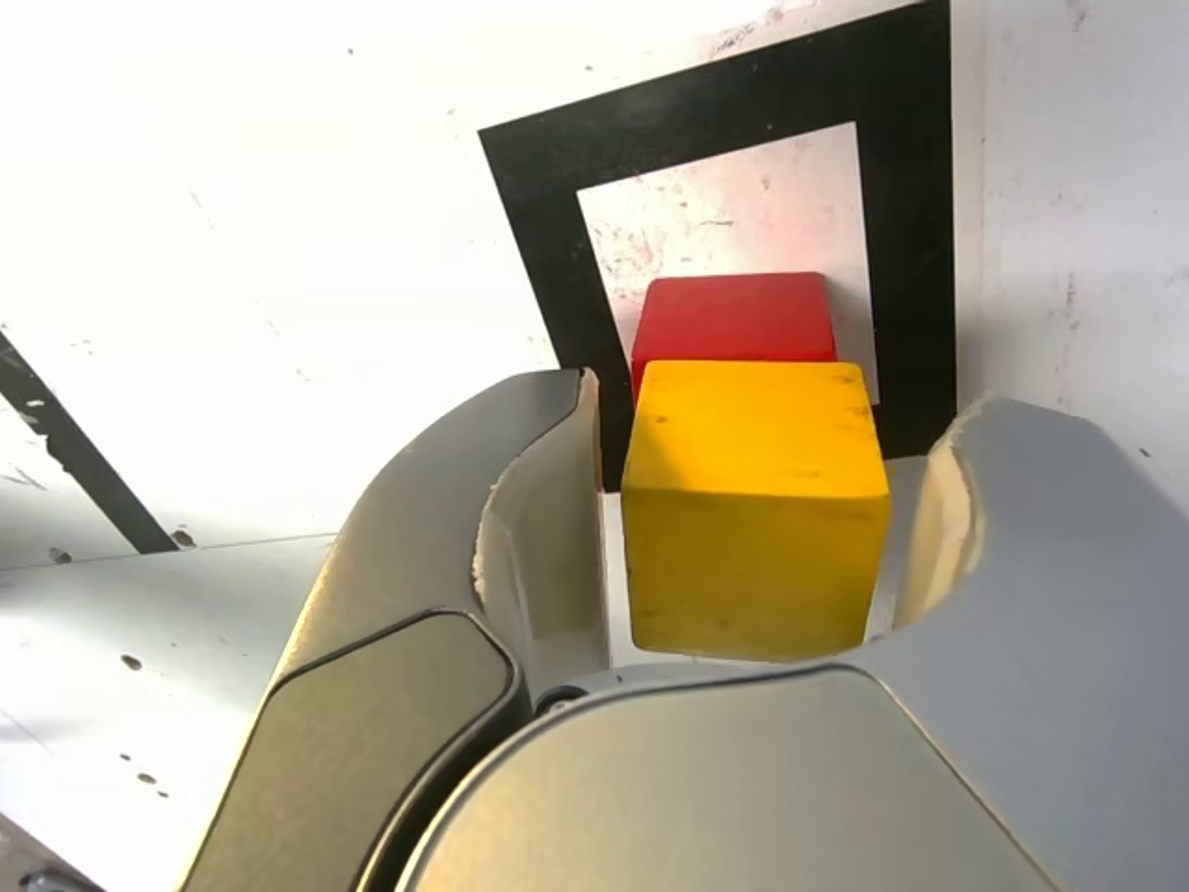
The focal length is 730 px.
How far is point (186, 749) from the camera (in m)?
0.369
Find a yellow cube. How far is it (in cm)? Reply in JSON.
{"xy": [757, 506], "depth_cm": 10.9}
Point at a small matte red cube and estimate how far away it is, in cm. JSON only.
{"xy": [770, 316], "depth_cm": 15.4}
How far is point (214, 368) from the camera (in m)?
0.217
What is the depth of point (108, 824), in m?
0.448
